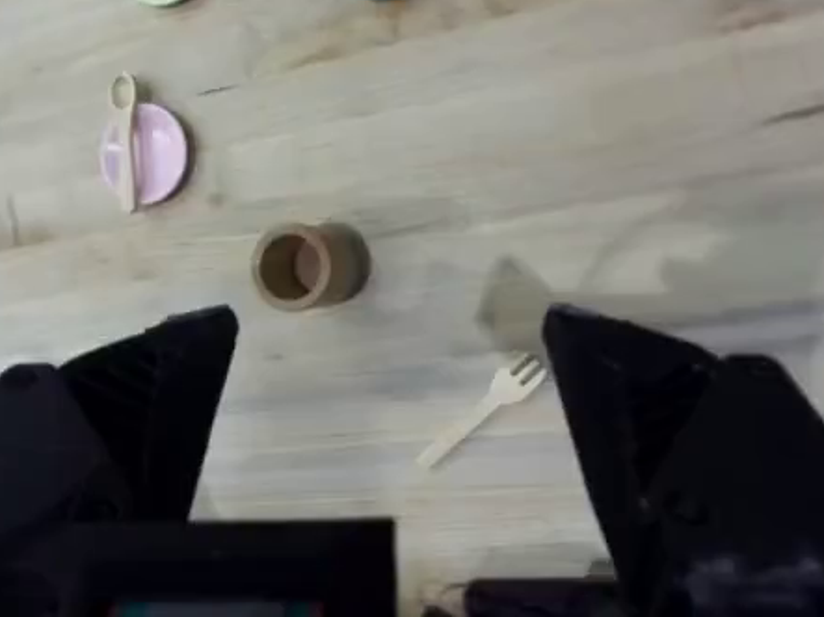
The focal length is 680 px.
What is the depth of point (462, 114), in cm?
46.9
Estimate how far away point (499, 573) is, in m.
0.47
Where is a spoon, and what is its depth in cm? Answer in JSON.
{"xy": [125, 84], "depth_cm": 54.4}
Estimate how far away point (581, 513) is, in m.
0.45
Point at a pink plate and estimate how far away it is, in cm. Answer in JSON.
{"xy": [162, 145], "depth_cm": 53.7}
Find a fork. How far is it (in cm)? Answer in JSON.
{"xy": [518, 378], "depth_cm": 45.4}
